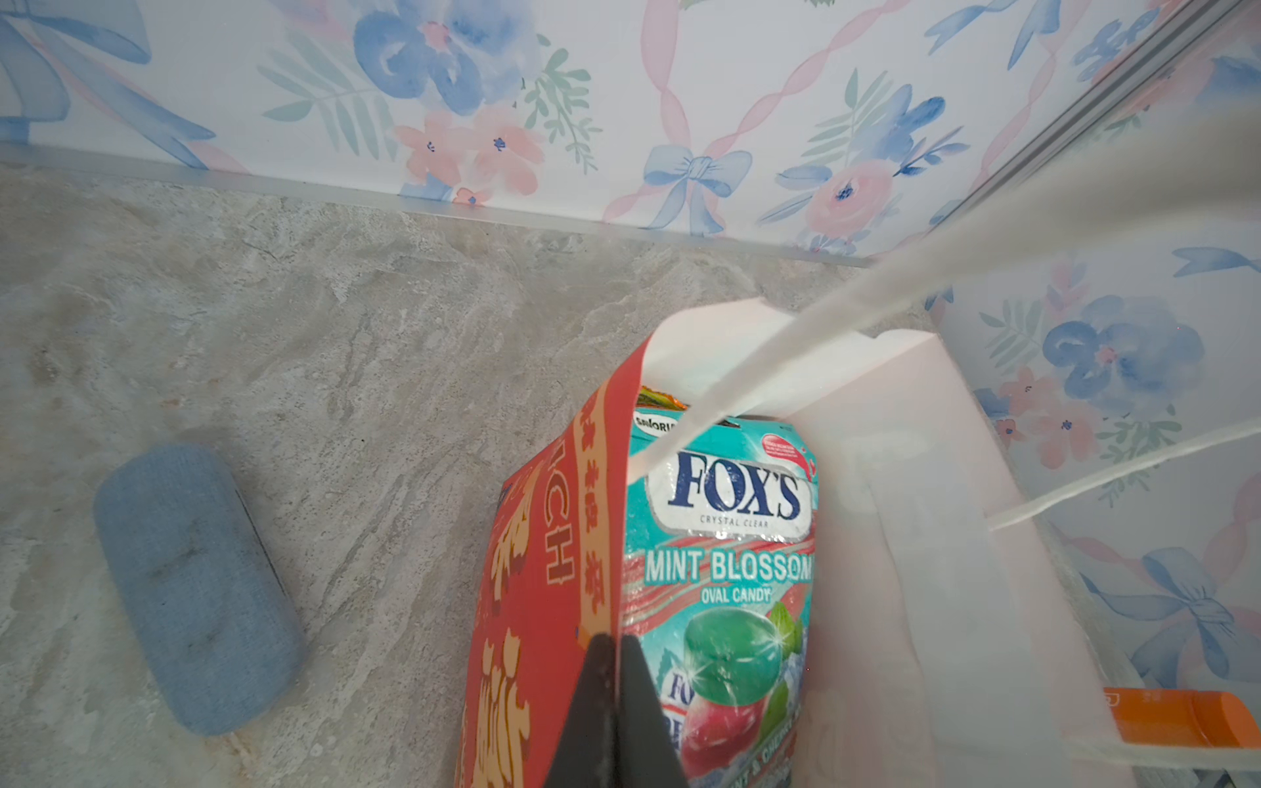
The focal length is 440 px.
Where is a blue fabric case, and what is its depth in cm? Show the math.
Pixel: (212, 614)
Opposite edges: (137, 458), (257, 714)
Apparent span = sqrt((257 - 137)**2 + (714 - 458)**2) = 283 px
Actual span ~ 15.7 cm
Distance from the camera = focal length * actual span / apparent span = 440 * 15.7 / 283 = 24.4 cm
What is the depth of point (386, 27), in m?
0.355
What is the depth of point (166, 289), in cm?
33.5
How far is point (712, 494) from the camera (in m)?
0.171
